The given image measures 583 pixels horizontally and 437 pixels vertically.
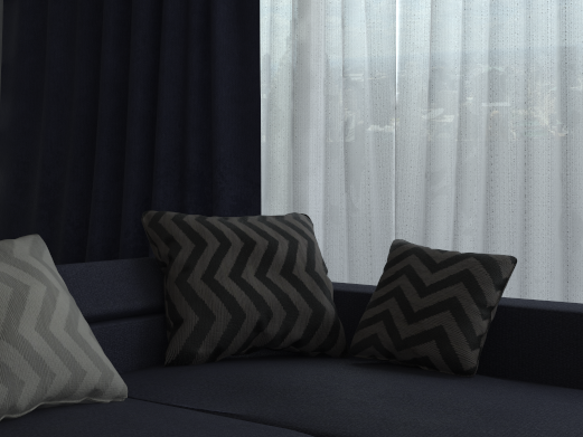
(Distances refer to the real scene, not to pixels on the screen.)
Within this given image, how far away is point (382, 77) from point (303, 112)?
368 mm

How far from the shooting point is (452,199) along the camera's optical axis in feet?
12.0

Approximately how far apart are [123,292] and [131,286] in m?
0.04

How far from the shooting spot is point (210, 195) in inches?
168

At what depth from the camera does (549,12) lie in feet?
11.3

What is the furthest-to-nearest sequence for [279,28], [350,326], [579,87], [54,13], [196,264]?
[54,13] > [279,28] > [579,87] > [350,326] > [196,264]

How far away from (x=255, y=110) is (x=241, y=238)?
1.15 metres

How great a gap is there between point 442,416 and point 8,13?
11.4 feet

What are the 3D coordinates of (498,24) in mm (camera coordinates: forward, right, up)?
(3483, 738, 692)

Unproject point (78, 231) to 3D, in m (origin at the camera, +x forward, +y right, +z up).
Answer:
(4.64, -1.00, -0.06)

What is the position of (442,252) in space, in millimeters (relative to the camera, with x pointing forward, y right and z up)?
(2949, 444, -96)

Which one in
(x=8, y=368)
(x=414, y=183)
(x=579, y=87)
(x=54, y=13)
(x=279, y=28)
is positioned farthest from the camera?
(x=54, y=13)

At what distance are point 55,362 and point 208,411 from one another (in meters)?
0.39

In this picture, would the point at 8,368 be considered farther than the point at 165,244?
No

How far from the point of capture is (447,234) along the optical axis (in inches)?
145

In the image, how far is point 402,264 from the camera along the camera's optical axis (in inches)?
117

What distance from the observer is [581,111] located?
3372 millimetres

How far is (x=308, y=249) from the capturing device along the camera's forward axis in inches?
122

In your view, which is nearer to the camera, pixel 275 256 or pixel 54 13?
pixel 275 256

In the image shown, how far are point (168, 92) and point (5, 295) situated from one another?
2169 mm

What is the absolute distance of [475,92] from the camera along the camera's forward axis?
11.8 feet

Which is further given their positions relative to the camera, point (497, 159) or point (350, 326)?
point (497, 159)

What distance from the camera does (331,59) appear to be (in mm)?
3915
